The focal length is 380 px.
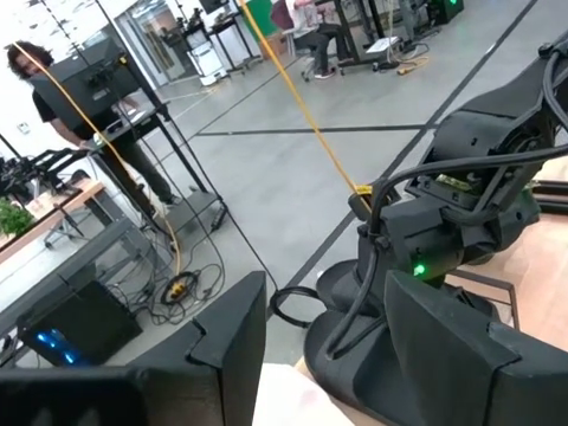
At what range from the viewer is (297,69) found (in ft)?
18.086

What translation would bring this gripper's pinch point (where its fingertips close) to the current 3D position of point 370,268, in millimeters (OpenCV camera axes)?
(59, 24, 200)

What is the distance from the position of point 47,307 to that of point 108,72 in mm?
1486

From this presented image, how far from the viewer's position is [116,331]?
2.325m

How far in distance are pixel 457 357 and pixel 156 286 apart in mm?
2765

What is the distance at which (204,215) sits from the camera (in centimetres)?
313.9

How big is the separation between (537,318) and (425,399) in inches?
23.27

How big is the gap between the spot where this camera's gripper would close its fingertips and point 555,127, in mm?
270

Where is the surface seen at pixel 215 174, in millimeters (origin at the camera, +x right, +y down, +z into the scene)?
(-682, -384, 3855)

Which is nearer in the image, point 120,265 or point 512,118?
point 512,118

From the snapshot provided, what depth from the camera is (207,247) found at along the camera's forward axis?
111.29 inches

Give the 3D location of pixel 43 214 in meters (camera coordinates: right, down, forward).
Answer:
(-1.407, 0.011, 2.239)

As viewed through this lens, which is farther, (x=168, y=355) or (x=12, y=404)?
(x=168, y=355)

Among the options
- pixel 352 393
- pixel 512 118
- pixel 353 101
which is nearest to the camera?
pixel 512 118

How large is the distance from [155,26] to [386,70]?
3.863 m

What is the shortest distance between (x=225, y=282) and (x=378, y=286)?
7.100 ft

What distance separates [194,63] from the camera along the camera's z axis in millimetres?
6426

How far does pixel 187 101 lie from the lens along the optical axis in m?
6.353

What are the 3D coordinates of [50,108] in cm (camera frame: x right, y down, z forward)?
(-150.4, -67.3, 247.0)

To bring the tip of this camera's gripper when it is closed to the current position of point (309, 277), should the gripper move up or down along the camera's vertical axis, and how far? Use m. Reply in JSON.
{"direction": "down", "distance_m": 0.338}

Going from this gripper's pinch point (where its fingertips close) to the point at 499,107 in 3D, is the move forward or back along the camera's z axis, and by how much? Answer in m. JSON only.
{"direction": "forward", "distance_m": 0.181}

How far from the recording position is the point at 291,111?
14.254 feet

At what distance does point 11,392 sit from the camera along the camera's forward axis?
35 mm

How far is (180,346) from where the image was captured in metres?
0.064

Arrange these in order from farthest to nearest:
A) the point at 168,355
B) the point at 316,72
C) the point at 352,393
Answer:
1. the point at 316,72
2. the point at 352,393
3. the point at 168,355

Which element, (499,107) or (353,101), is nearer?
(499,107)

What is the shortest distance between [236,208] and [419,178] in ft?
9.312
